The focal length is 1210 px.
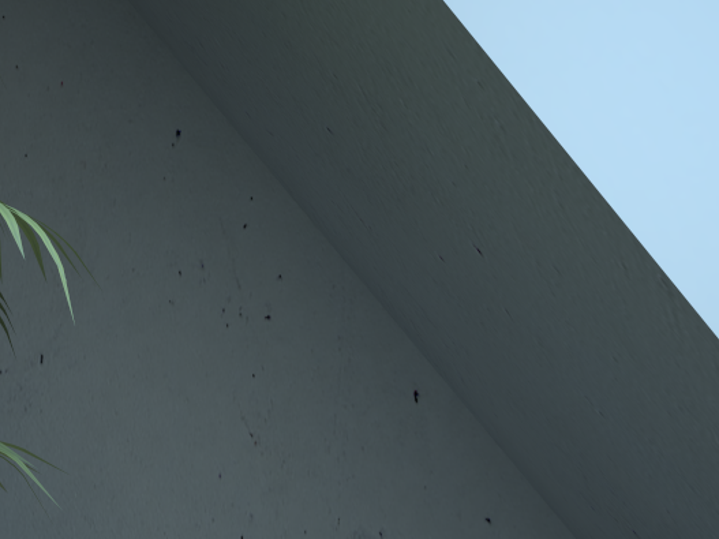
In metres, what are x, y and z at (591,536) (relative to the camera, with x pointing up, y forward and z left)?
(-0.45, 2.04, -0.39)

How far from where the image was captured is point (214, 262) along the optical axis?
6.88 feet

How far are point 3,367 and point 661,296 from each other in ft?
4.22

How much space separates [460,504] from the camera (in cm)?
213

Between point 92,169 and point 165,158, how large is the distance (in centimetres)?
13

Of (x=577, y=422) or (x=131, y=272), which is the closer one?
(x=577, y=422)

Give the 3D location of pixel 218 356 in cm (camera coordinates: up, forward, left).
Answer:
(-15, 209, 24)

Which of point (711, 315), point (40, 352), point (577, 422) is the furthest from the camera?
point (40, 352)

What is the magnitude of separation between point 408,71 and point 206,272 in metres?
0.95

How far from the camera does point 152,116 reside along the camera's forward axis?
2105mm

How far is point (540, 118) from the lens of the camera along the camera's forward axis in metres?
1.04

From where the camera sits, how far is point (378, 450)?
2117 mm

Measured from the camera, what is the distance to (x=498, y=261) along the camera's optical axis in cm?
140

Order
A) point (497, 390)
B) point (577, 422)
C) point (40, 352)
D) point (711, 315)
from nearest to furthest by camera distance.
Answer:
point (711, 315)
point (577, 422)
point (497, 390)
point (40, 352)

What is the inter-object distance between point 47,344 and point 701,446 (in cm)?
118

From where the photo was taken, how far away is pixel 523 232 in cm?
127

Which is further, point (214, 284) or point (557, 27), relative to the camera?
point (214, 284)

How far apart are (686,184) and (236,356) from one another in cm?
117

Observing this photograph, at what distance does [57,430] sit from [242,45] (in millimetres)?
760

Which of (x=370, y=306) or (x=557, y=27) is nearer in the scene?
(x=557, y=27)

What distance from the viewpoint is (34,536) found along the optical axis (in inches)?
79.0

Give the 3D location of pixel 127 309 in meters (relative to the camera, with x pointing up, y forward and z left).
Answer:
(-0.07, 2.07, 0.40)

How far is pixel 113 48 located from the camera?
82.9 inches
